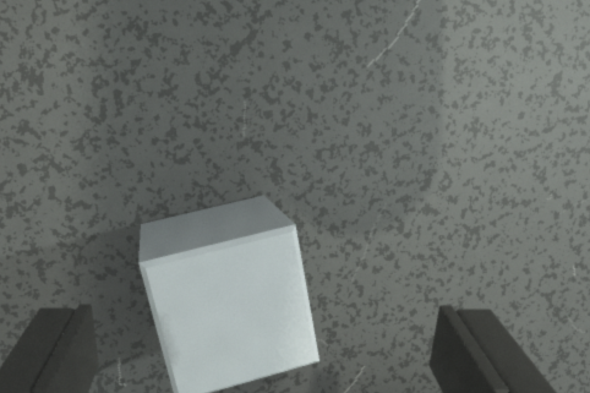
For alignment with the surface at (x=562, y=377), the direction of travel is right.
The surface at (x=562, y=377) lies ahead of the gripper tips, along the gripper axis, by 3 in.
